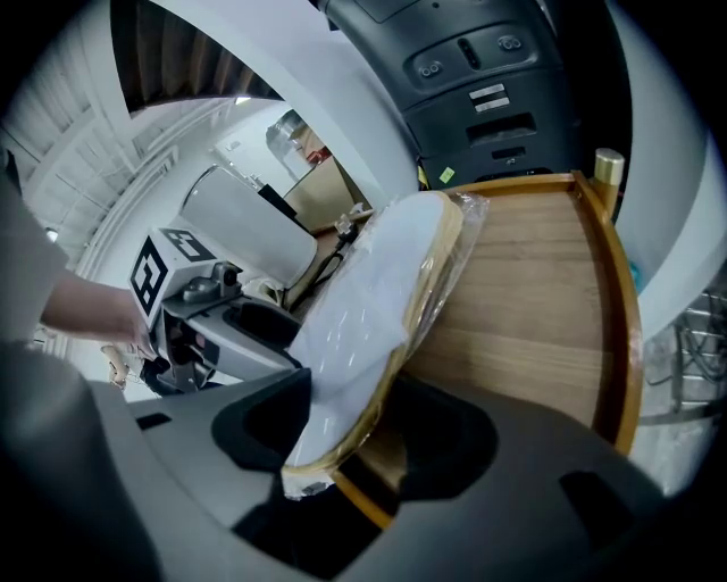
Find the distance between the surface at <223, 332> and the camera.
Roughly 0.112 m
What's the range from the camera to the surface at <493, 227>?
Roughly 0.122 m
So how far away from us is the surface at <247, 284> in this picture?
Roughly 0.291 m
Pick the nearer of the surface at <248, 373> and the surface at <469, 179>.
The surface at <248, 373>
